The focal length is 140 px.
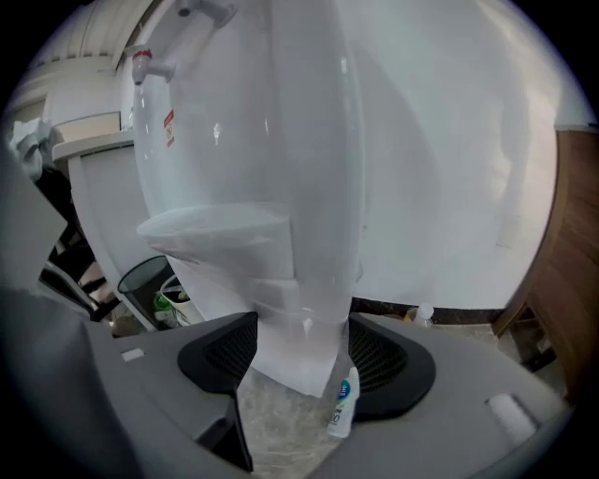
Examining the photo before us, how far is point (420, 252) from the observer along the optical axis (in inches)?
11.59

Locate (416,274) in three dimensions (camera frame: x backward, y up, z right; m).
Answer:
(-0.324, -0.092, 0.320)

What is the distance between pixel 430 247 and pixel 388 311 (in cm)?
25.6

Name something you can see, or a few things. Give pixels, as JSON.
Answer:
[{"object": "small bottle", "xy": [342, 401]}]

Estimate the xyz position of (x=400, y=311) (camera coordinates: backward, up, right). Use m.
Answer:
(-0.390, -0.234, 0.334)

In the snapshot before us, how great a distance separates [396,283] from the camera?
1.185ft

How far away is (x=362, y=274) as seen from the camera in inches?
15.30

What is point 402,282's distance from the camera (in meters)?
0.350

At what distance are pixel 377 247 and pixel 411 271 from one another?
128 mm

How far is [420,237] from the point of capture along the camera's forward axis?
0.280 meters

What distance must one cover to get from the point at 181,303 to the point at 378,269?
0.534 metres

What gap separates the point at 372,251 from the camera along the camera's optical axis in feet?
1.131

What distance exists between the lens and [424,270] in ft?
1.017

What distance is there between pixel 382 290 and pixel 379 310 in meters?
0.087

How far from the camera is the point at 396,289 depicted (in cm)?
36.8
